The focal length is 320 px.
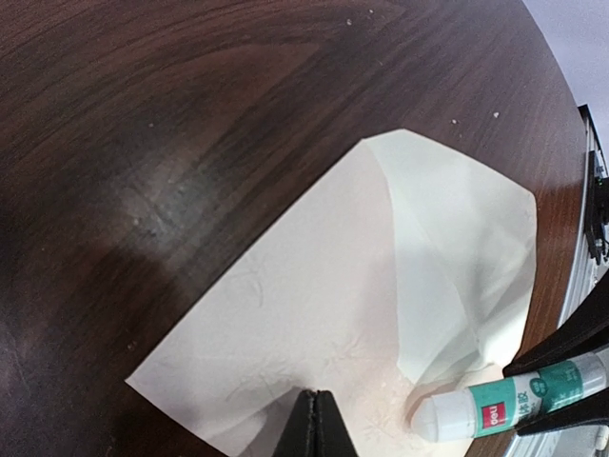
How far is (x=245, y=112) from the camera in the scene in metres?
0.096

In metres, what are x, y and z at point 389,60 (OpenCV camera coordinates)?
(0.036, -0.084, 0.133)

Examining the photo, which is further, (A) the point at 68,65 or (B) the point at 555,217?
(B) the point at 555,217

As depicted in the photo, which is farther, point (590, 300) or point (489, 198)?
point (489, 198)

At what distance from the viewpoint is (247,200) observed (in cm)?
9.4

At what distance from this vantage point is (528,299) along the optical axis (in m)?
0.166

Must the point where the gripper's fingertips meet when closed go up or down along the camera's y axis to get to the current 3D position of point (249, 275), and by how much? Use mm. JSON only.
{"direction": "up", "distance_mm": 42}

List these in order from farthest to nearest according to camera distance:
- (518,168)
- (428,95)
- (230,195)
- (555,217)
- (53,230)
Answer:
(555,217)
(518,168)
(428,95)
(230,195)
(53,230)

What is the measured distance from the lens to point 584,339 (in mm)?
90

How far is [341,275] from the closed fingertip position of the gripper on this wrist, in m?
0.043

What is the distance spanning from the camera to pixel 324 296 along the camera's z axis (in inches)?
4.02

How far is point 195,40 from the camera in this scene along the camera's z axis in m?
0.089

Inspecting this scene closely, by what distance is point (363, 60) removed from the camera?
4.91 inches

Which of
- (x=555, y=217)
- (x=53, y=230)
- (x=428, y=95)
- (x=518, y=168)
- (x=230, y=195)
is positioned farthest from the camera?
(x=555, y=217)

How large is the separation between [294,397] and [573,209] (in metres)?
0.337

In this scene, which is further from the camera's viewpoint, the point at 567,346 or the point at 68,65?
the point at 567,346

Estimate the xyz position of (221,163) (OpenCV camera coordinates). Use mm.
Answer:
(-27, -22, 91)

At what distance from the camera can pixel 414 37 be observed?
0.483 ft

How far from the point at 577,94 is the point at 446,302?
0.537 meters

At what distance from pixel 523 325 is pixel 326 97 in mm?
171

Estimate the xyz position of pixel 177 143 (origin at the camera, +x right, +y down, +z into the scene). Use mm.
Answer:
(-39, -27, 85)

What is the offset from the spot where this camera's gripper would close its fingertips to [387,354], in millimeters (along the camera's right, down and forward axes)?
(27, -9, 20)

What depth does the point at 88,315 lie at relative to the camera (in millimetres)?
68

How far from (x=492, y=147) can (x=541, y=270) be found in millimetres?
103

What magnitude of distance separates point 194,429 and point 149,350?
1.07 inches

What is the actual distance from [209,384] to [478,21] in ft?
0.995

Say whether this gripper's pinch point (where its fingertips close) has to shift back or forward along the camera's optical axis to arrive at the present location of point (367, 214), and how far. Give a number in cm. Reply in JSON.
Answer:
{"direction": "forward", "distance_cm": 2.1}
